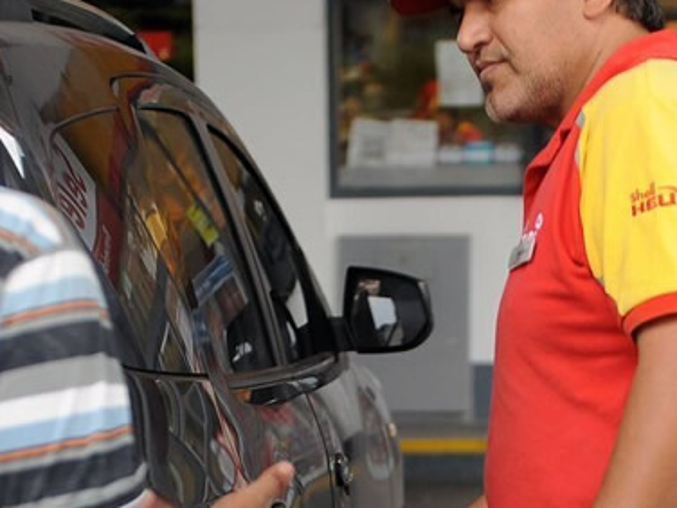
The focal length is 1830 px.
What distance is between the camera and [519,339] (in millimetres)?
2545

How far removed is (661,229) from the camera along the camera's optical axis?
2.32 metres

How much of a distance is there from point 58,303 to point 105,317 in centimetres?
7

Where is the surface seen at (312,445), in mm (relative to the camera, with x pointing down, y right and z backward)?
(388, -53, -3695)

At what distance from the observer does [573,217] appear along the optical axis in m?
2.47

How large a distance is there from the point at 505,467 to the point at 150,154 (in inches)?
49.5

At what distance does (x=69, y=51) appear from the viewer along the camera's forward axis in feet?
11.4

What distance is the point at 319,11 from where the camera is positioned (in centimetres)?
1025

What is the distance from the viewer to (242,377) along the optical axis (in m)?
3.57

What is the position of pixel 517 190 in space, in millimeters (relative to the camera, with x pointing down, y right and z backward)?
(-359, 1006, -10325)

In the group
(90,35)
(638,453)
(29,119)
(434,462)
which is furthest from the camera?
(434,462)

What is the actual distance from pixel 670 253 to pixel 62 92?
133 cm

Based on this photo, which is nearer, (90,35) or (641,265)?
(641,265)

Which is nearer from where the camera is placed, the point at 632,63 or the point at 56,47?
the point at 632,63

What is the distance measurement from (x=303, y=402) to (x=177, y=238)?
536mm

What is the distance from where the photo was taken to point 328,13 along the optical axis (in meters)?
10.4

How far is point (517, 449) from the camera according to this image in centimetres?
256

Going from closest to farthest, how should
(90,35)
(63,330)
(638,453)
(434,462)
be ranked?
(63,330), (638,453), (90,35), (434,462)

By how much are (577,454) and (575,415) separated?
0.05 metres

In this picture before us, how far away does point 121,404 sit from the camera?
1.83 m

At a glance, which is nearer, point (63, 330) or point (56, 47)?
point (63, 330)

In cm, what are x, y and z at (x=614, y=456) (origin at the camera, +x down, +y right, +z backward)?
(26, 35, -235)

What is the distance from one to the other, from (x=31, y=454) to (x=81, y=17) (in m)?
2.20
